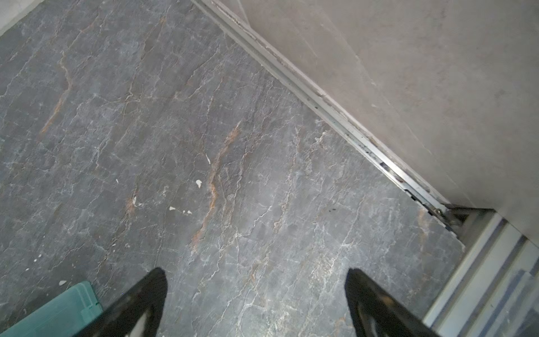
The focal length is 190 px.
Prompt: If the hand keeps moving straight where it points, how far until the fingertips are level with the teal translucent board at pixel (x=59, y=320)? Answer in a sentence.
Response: The forward distance from the fingertips along the gripper's axis to the teal translucent board at pixel (x=59, y=320) is 67 mm.

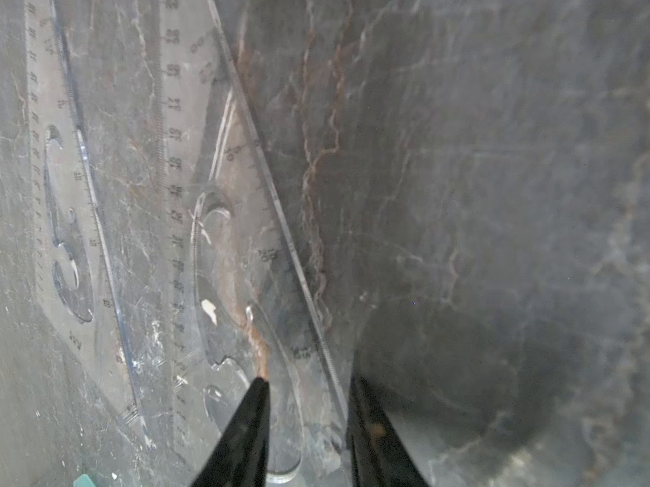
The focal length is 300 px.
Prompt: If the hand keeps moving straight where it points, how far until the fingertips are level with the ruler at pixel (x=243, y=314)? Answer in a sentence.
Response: The forward distance from the fingertips along the gripper's axis to the ruler at pixel (x=243, y=314) is 26 mm.

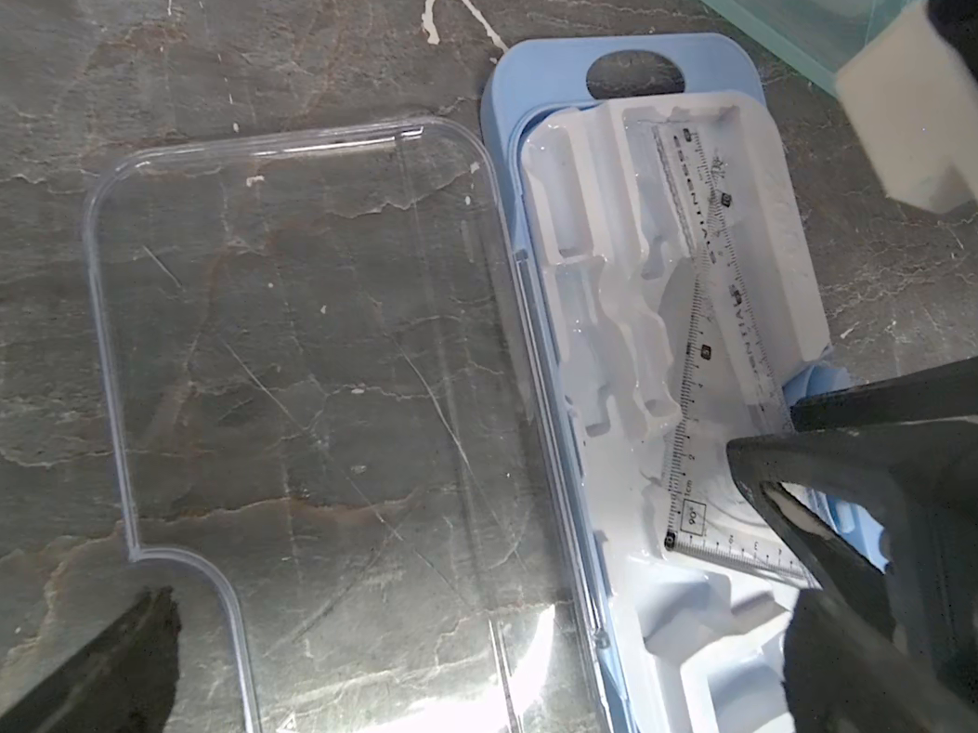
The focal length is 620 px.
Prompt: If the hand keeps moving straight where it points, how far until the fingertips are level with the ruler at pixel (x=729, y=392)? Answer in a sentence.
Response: The forward distance from the fingertips along the gripper's axis to the ruler at pixel (x=729, y=392) is 93 mm.

